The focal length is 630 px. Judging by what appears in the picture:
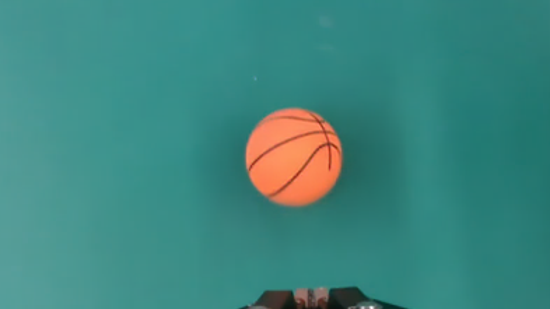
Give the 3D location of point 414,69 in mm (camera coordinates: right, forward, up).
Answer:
(97, 432, 59)

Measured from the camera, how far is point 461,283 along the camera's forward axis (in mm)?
421

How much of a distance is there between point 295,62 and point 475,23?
0.13 m

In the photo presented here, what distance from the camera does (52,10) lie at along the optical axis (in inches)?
18.11

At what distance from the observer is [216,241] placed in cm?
43.9

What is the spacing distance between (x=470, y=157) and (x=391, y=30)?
4.10 inches

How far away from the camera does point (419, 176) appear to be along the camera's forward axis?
428mm

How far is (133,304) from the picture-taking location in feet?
1.45

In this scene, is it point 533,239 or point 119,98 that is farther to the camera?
point 119,98

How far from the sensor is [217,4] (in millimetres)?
448

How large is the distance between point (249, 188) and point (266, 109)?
0.182ft

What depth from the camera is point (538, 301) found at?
1.362ft

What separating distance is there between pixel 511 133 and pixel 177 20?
0.808 ft

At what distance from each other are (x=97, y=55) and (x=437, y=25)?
9.45 inches

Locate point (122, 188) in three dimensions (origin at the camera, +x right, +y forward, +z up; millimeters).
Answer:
(-105, 447, -23)

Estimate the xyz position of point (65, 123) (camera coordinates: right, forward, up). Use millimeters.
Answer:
(-146, 454, 22)

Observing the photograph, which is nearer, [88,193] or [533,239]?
[533,239]

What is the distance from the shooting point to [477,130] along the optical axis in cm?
42.5

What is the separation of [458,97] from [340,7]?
103 millimetres

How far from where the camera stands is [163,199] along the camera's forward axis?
17.48 inches
